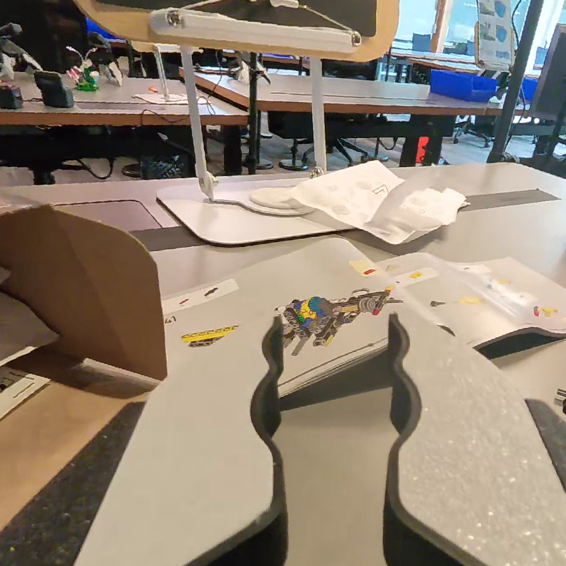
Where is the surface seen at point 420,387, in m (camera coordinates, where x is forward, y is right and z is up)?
(0.091, 0.029, -0.022)

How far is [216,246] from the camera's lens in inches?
17.37

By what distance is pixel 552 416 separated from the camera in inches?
3.18

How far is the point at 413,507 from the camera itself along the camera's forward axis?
66 mm

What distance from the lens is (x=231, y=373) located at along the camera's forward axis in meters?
0.101

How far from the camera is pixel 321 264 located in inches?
13.32

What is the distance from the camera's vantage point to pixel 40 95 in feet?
5.548

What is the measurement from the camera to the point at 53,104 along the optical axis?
1.577 metres

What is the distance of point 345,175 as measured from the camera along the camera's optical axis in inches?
22.87

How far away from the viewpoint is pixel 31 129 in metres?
1.658
